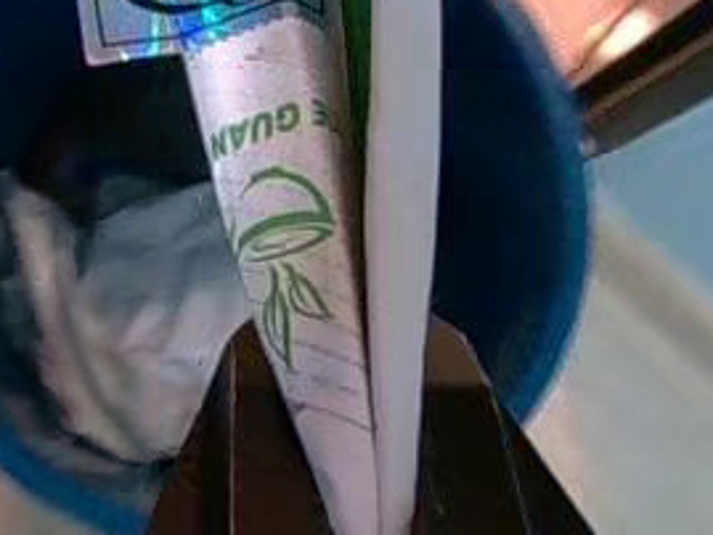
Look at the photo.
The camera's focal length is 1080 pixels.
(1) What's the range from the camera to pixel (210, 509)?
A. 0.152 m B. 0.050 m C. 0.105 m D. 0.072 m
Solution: D
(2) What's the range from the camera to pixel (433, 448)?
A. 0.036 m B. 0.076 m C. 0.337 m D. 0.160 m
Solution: B
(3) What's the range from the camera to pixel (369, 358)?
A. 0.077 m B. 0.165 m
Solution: A
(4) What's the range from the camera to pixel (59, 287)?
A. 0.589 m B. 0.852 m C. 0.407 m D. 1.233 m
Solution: A
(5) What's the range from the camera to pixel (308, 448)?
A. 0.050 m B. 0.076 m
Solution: B
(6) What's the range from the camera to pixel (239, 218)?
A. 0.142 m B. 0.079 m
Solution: B
